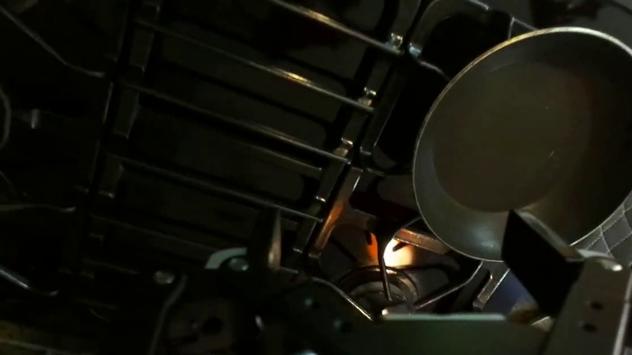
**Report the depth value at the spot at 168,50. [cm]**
35 centimetres

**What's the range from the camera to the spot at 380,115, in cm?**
38 centimetres

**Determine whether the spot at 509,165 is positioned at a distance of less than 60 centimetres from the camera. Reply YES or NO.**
YES

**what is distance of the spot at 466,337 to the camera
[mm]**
90 millimetres

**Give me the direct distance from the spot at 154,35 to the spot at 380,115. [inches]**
8 inches

